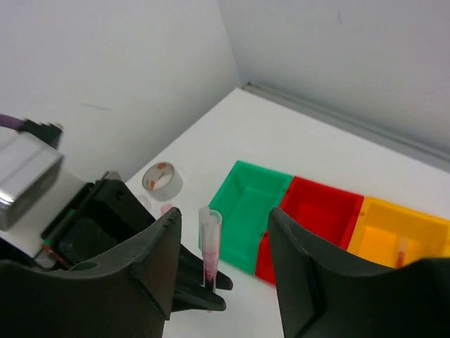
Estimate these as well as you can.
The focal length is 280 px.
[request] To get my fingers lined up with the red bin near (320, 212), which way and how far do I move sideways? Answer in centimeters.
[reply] 17.3 centimeters to the right to line up with the red bin near (320, 212).
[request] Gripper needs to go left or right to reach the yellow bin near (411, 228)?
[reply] Right, as far as I can tell.
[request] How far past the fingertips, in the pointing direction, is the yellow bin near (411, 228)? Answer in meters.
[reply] Around 0.128 meters forward.
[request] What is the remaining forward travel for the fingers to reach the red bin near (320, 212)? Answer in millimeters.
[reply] 201 millimeters along the approach axis.
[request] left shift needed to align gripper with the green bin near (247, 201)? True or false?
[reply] false
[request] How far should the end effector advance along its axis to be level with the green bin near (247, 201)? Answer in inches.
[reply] 10.1 inches from the fingertips.
